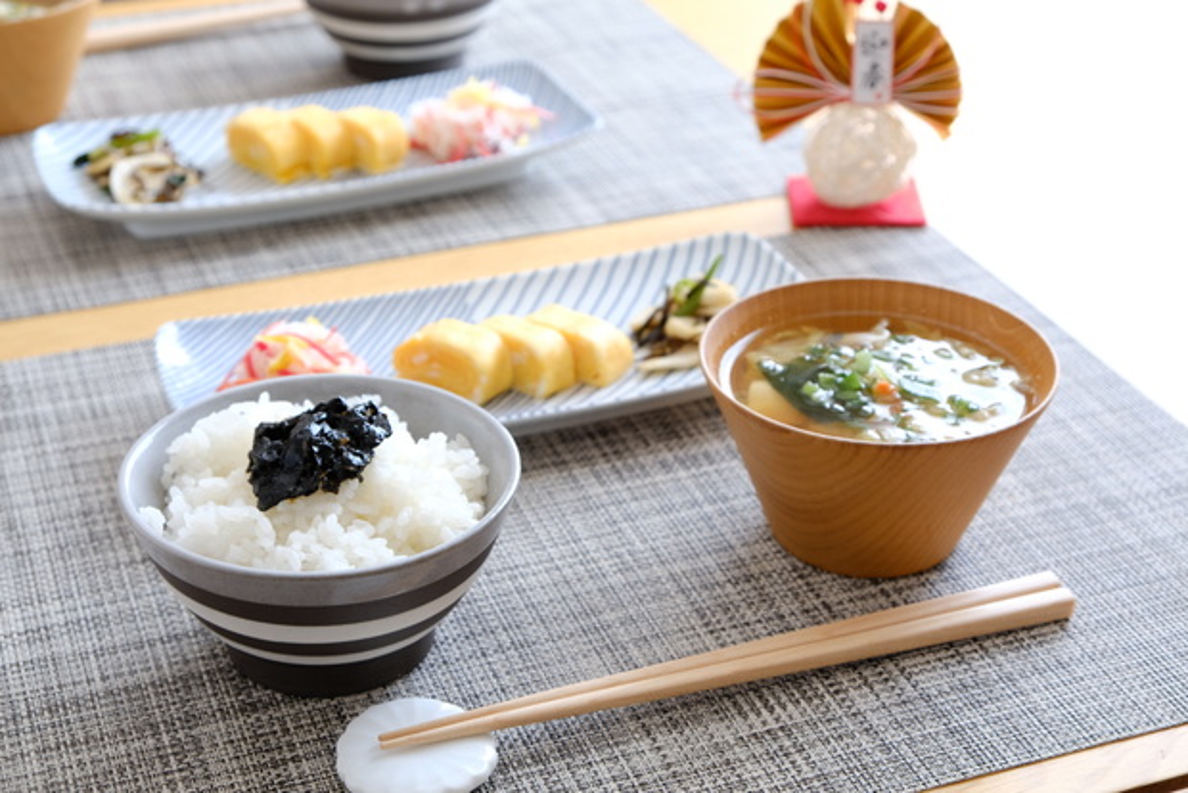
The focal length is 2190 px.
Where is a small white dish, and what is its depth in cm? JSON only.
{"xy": [489, 297], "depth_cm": 86.4}
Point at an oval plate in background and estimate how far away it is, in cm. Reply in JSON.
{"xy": [301, 196], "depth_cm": 93.8}
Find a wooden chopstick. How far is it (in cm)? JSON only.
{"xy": [771, 659], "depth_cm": 66.2}
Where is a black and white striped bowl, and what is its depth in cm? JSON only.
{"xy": [326, 602], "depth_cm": 61.9}
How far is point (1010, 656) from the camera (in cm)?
68.0
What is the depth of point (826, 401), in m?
0.703
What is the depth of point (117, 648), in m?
0.681
